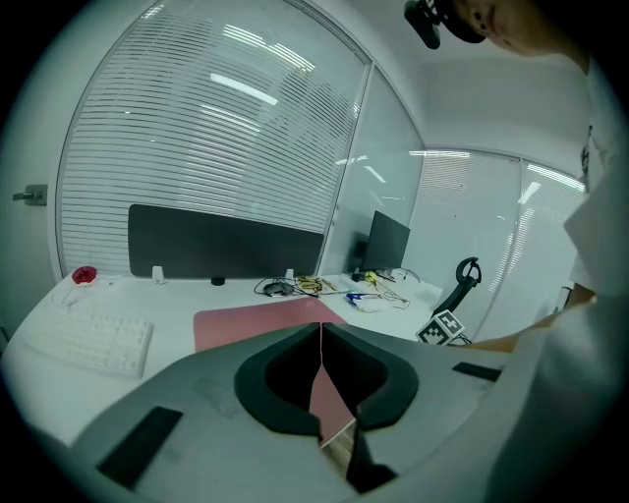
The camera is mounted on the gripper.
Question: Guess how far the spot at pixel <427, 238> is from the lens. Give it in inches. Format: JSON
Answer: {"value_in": 55.8}

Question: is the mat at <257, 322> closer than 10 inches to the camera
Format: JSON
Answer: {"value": false}

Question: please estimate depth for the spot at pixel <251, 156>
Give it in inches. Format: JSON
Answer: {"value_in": 18.7}

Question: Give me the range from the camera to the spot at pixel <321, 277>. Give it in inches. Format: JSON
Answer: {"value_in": 33.4}

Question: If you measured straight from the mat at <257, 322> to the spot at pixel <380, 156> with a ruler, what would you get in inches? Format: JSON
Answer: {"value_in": 47.4}

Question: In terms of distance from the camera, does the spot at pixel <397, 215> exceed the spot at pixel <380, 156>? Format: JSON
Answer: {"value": true}

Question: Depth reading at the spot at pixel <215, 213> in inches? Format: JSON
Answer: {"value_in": 18.3}

